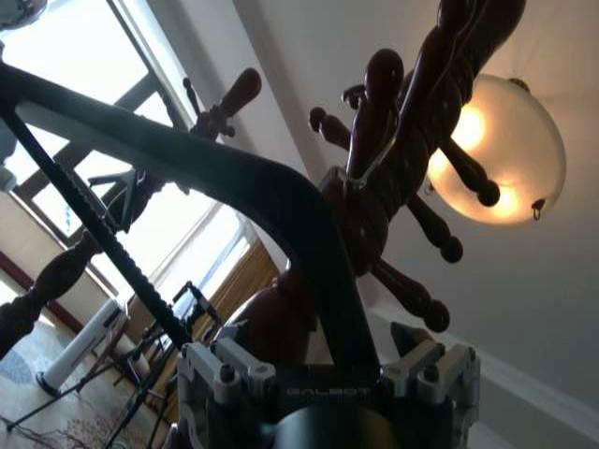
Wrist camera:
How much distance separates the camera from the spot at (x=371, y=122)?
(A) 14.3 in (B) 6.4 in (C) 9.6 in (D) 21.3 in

C

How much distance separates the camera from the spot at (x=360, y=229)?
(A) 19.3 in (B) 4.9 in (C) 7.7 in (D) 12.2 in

D

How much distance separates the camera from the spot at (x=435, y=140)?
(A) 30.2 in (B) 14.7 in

B

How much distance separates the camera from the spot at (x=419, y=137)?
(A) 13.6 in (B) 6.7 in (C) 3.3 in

A

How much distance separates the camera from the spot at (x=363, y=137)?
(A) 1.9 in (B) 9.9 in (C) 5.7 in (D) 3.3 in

B

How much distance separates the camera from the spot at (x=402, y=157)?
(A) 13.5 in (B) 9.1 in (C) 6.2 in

A

